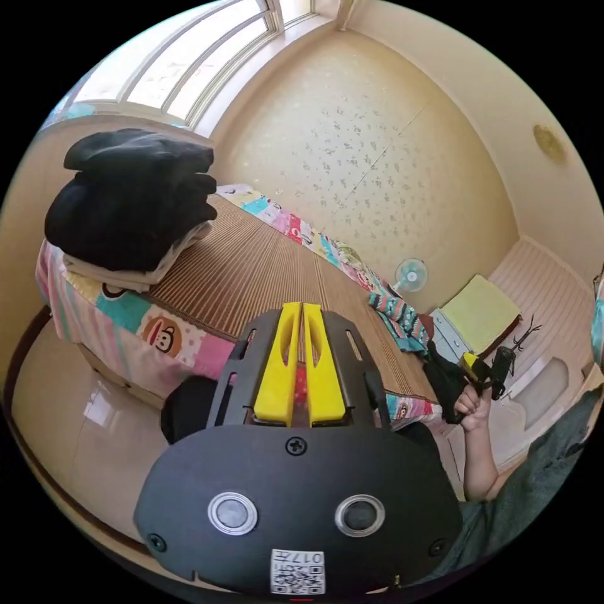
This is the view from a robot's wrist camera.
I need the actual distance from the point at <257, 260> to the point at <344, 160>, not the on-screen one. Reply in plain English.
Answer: They're about 1696 millimetres apart.
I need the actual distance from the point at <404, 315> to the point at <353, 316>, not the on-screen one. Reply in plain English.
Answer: They're about 545 millimetres apart.
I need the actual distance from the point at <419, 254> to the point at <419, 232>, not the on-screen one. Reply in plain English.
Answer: They're about 307 millimetres apart.
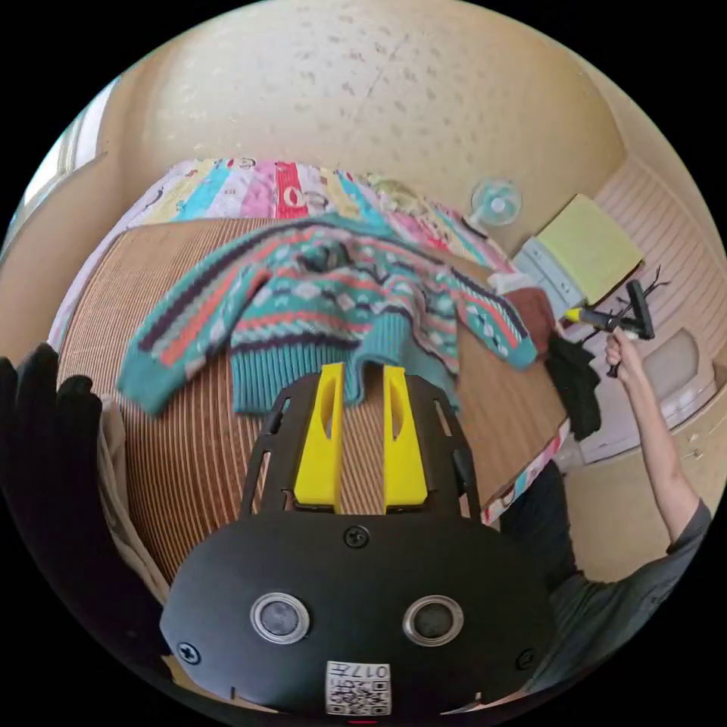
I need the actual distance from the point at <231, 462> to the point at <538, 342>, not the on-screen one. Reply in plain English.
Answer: They're about 1078 millimetres apart.
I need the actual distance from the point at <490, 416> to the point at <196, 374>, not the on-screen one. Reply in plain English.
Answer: They're about 615 millimetres apart.
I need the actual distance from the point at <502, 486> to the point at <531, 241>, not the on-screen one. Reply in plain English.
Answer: They're about 2838 millimetres apart.
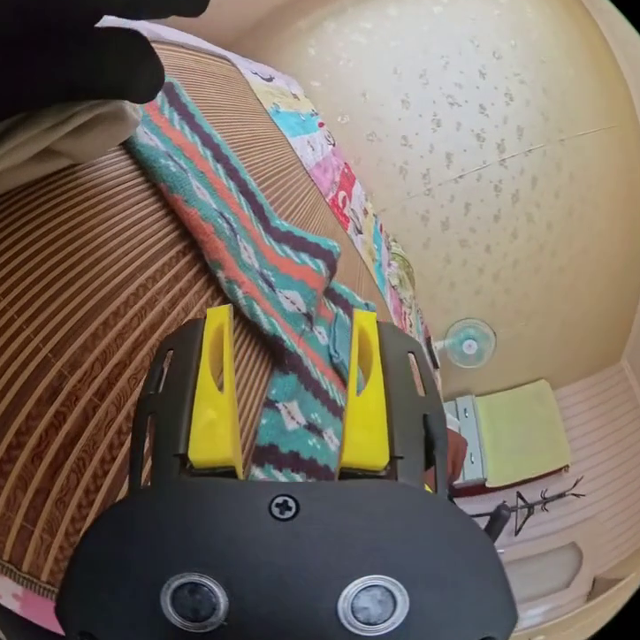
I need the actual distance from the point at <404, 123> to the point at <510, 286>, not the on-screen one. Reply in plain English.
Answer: They're about 1475 millimetres apart.
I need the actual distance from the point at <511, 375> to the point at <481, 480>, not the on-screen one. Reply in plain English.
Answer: They're about 1152 millimetres apart.
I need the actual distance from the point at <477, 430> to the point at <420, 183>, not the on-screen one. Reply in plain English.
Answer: They're about 2445 millimetres apart.
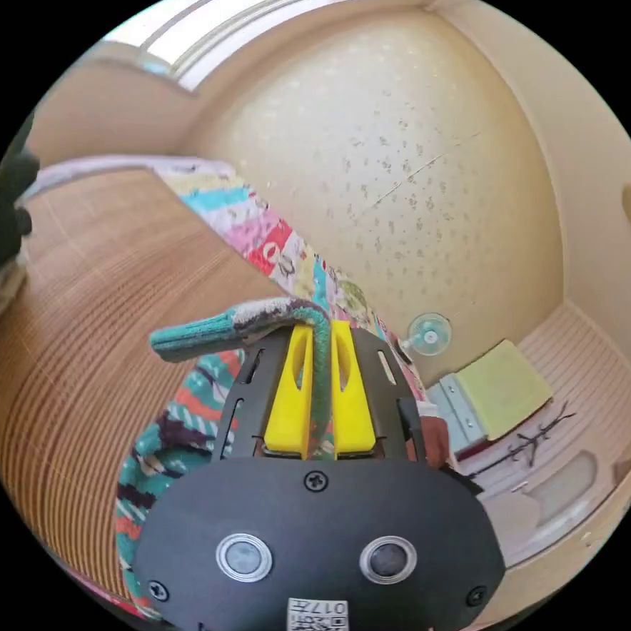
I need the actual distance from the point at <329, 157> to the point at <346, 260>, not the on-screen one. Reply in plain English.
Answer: They're about 832 millimetres apart.
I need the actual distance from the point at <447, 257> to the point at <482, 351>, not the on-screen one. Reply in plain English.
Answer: They're about 1542 millimetres apart.
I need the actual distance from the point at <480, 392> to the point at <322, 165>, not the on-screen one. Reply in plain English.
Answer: They're about 2956 millimetres apart.
